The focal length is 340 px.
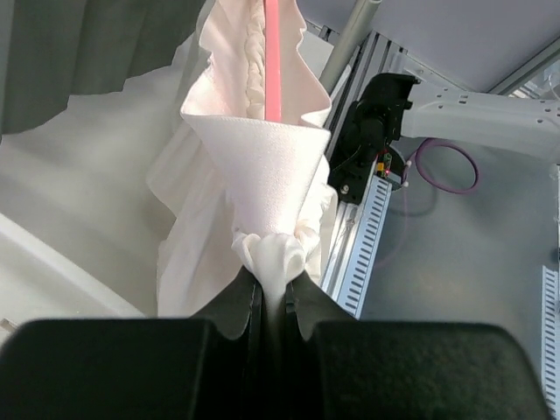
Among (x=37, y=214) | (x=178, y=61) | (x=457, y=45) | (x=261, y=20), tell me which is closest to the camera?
(x=261, y=20)

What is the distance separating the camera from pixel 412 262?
0.554m

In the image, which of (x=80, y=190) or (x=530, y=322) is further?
(x=530, y=322)

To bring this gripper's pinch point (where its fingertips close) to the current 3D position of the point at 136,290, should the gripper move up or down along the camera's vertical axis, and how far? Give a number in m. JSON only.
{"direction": "down", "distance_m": 0.076}

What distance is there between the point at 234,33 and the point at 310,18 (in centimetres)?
62.0

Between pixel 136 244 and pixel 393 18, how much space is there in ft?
2.155

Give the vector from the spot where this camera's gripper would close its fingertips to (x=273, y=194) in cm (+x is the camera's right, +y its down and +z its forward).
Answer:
(-0.1, -2.5, -3.8)

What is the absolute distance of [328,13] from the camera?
696 millimetres

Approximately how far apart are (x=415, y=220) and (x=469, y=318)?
178 mm

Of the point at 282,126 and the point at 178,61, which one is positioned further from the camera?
the point at 178,61

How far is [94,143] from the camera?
1.515 feet

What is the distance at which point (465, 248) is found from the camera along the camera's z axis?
59.8 cm

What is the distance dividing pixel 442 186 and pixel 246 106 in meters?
0.562

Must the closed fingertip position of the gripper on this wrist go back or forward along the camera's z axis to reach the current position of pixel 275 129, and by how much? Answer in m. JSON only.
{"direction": "back", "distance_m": 0.039}

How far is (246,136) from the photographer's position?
11.2cm

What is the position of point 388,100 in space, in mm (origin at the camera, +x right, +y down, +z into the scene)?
(142, -150, 449)

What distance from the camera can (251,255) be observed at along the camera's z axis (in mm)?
106

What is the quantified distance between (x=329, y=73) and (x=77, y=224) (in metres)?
0.365

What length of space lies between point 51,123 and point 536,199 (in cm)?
88.2

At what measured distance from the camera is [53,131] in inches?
17.74

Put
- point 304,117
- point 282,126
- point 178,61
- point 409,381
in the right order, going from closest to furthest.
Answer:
1. point 409,381
2. point 282,126
3. point 304,117
4. point 178,61

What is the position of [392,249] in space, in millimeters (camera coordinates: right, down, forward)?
(179, 59, 550)

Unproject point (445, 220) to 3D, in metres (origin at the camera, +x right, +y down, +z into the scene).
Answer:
(0.294, 0.012, 0.607)

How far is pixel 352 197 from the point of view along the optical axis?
1.794 ft

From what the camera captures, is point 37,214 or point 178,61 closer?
point 37,214

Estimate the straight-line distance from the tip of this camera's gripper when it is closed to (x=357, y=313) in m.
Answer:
0.379

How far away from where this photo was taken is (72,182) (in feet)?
1.429
